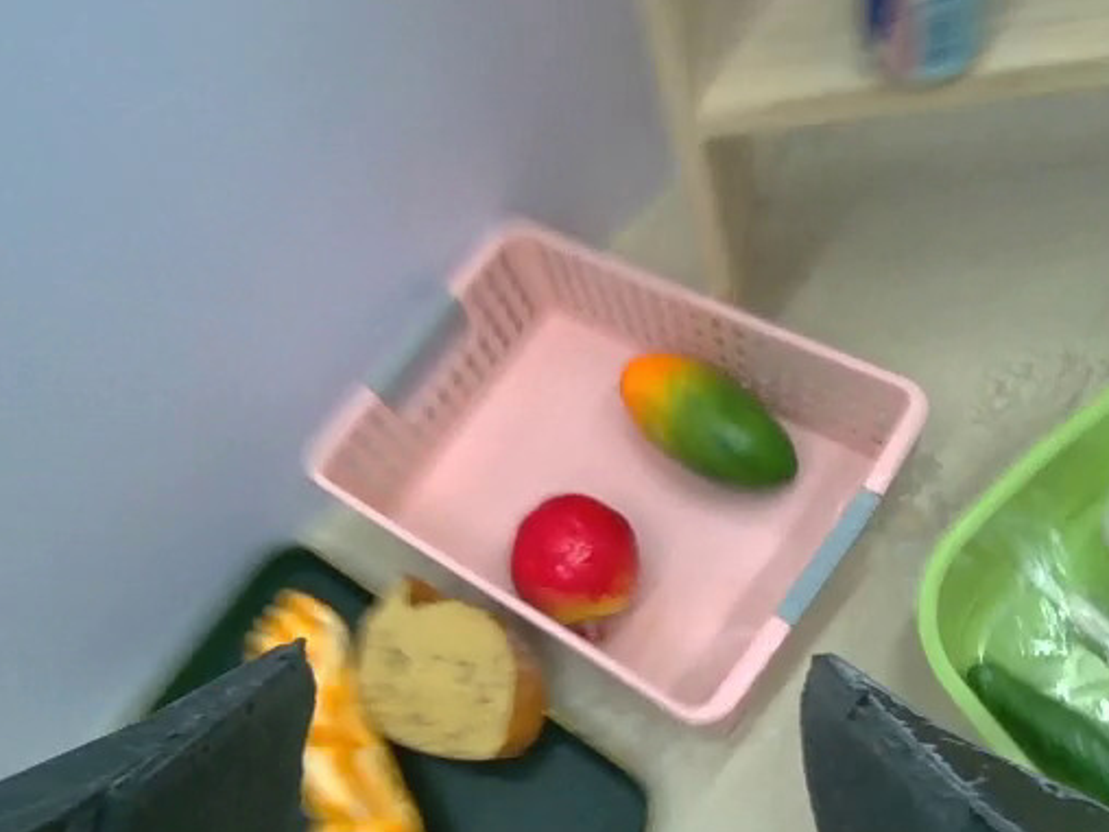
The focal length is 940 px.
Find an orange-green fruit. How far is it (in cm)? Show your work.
Pixel: (699, 413)
Endpoints: (628, 368), (791, 477)
Span in pixels = √((791 − 628)² + (477 − 368)²) = 196 px
Physical span ≈ 11.7 cm
Distance = focal length × physical span / span in pixels = 940 × 11.7 / 196 = 56.1 cm
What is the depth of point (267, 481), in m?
0.590
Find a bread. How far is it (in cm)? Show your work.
Pixel: (448, 675)
Endpoints: (361, 642), (543, 721)
Span in pixels = √((543 − 361)² + (721 − 642)²) = 198 px
Physical span ≈ 11.6 cm
Distance = focal length × physical span / span in pixels = 940 × 11.6 / 198 = 55.1 cm
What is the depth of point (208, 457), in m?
0.548
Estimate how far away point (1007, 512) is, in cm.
45.5
